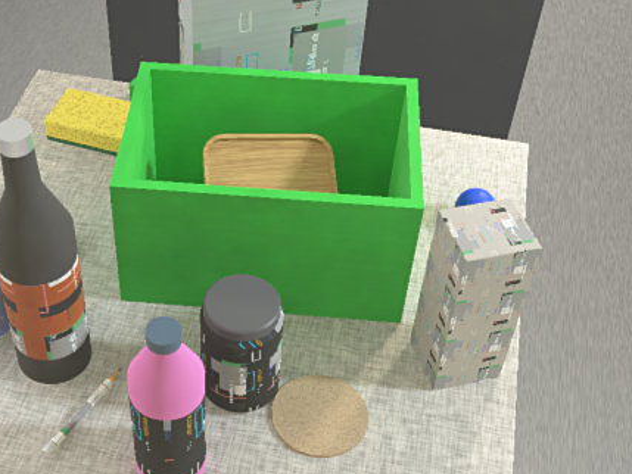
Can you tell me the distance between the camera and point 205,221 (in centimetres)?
99.8

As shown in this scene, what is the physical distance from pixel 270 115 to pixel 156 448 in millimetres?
420

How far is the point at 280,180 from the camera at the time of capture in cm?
111.0

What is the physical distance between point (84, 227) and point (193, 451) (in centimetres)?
36.3

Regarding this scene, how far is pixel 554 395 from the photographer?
2142 millimetres

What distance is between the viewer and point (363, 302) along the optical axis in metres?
1.076

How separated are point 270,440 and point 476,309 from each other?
0.231 m

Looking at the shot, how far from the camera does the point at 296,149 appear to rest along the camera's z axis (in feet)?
3.699

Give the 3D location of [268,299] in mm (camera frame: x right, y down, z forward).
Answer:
(-43, 58, 940)

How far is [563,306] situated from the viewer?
7.582 feet

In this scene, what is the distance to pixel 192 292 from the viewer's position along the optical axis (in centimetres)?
107.5

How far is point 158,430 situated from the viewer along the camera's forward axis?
0.863 meters

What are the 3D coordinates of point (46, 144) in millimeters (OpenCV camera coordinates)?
(-337, -115, 1256)

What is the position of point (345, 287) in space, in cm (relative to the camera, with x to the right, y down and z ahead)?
(3.0, 5.2, 106.0)

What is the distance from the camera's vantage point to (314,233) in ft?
3.296
